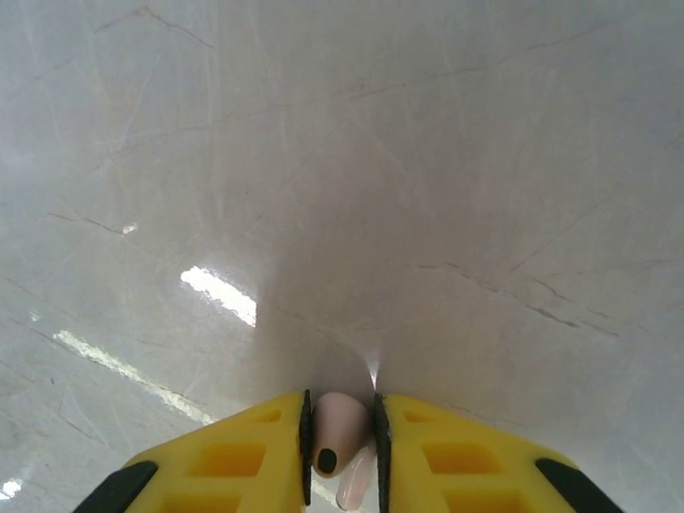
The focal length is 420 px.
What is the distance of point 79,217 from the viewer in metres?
0.086

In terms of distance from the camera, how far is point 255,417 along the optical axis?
7.8 centimetres

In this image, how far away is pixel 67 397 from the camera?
104 millimetres

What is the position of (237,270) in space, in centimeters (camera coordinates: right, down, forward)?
(-2.0, 0.3, 8.5)

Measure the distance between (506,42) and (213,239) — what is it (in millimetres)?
62

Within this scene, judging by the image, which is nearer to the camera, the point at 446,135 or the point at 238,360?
the point at 446,135

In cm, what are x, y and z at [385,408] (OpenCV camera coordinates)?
(0.9, 2.9, 8.0)

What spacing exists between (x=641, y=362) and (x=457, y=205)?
4.8 centimetres

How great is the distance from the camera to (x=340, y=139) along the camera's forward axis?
0.074m

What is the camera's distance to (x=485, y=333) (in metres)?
0.083

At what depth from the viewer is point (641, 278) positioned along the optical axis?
0.245 feet

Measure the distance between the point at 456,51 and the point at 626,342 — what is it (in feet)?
0.204

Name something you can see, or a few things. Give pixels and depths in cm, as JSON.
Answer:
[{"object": "pinkish earbud", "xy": [339, 436], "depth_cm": 8.3}]

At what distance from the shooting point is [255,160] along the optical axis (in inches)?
3.02

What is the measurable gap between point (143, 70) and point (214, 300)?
46 mm

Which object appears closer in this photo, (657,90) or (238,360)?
(657,90)

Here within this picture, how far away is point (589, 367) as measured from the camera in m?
0.082
